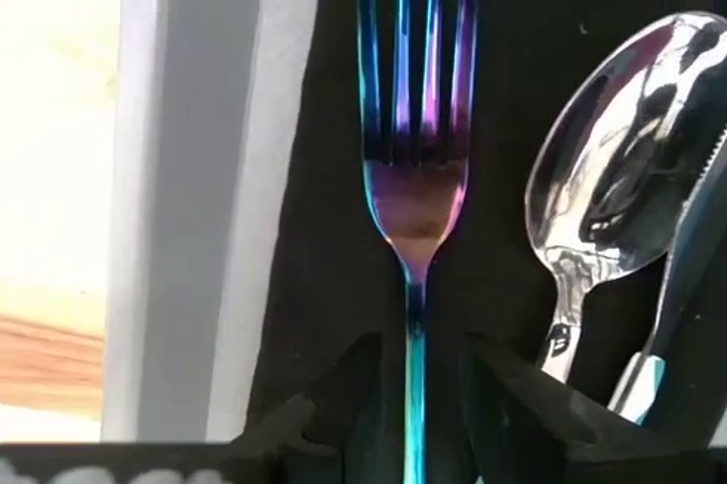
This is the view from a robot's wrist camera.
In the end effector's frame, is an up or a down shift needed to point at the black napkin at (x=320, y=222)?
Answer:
up
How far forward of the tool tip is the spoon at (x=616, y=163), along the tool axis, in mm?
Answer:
16 millimeters
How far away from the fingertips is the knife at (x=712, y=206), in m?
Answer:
0.077 meters
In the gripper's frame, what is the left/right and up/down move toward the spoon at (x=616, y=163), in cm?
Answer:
right: 4.4 centimeters, up: 4.1 centimeters
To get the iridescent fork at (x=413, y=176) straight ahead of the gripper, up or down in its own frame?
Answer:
up
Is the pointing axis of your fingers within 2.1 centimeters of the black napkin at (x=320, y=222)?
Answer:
nope
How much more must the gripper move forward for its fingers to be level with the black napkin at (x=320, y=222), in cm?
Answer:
2.1 centimeters
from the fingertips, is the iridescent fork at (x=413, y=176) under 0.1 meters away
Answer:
yep
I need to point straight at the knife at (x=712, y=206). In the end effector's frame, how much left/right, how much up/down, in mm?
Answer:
right: 69 millimeters, up: 31 millimeters
